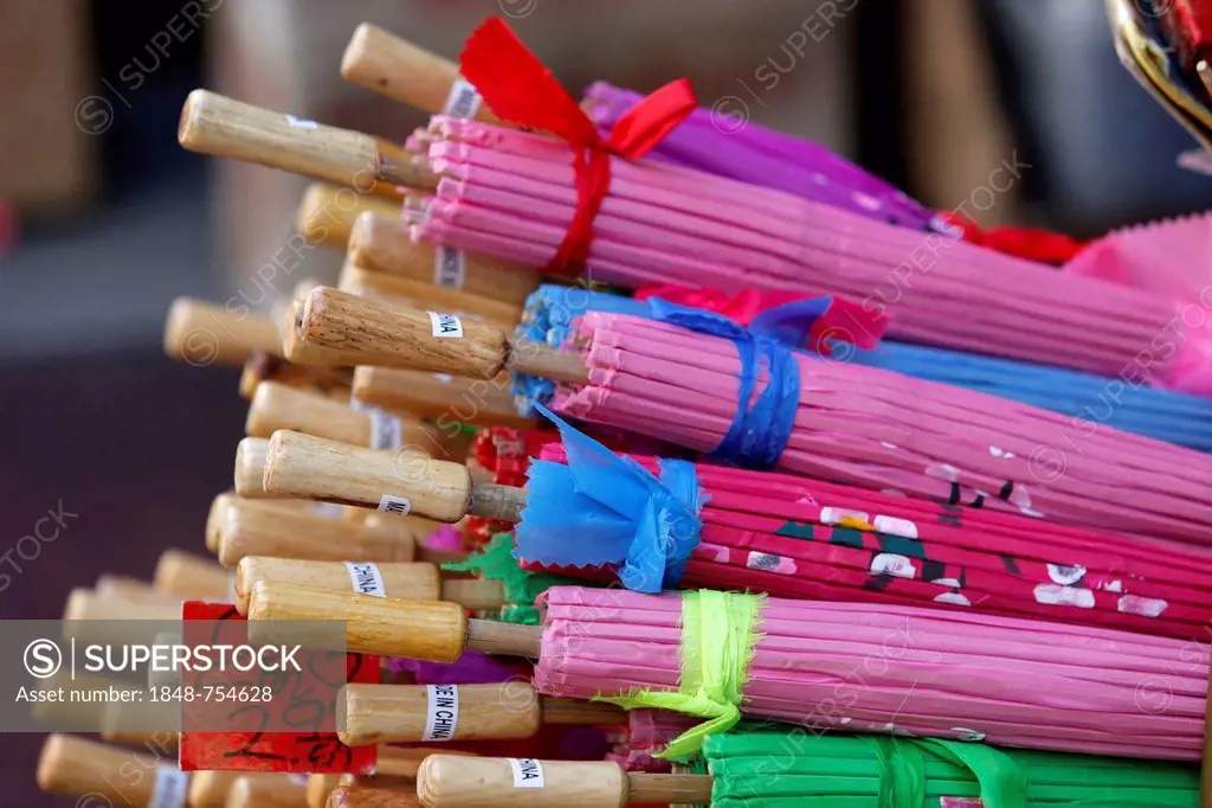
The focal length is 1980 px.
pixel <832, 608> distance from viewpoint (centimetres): 80.0
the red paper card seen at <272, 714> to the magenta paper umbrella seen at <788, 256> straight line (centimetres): 29.7
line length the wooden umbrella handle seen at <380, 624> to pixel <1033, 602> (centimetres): 27.3
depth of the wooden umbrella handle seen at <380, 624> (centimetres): 76.8
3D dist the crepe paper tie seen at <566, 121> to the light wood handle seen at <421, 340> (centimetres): 13.2
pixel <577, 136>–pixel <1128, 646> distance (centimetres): 31.8
